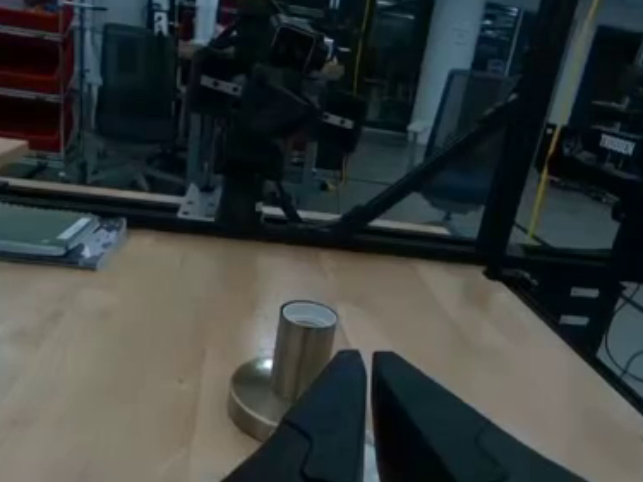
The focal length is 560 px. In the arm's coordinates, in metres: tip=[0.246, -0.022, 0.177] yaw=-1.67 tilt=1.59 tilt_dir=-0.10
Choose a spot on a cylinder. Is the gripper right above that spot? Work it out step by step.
Cylinder: pixel (306, 342)
Where the gripper would land: below the picture
Gap right in the picture ≈ 0.000 m
Gap up in the picture ≈ 0.235 m
Picture right, in the arm's axes = (cos(yaw), sin(yaw)) = (cos(-1.67), sin(-1.67)) = (-0.099, -0.995)
Picture up, in the arm's axes = (-sin(yaw), cos(yaw)) = (0.995, -0.099)
Move = gap right * picture right + gap up * picture up = 0.000 * (-0.099, -0.995) + 0.235 * (0.995, -0.099) = (0.234, -0.023) m
Target = tip + move = (0.246, -0.022) + (0.234, -0.023) = (0.480, -0.045) m
Length of the move = sqrt(0.234^2 + (-0.023)^2) = 0.235 m
Lined up (within 0.02 m)? 0.235 >= 0.02, so no
